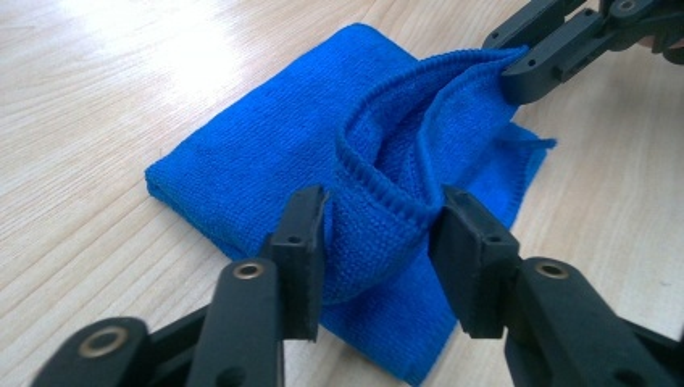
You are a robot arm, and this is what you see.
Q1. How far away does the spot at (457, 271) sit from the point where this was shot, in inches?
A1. 3.2 inches.

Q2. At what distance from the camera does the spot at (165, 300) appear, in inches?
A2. 5.4 inches.

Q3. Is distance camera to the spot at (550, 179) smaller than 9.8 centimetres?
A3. No.

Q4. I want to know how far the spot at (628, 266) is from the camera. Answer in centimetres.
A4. 16.2 centimetres.

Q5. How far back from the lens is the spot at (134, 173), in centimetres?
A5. 16.8 centimetres.

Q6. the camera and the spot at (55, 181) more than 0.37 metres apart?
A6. No.

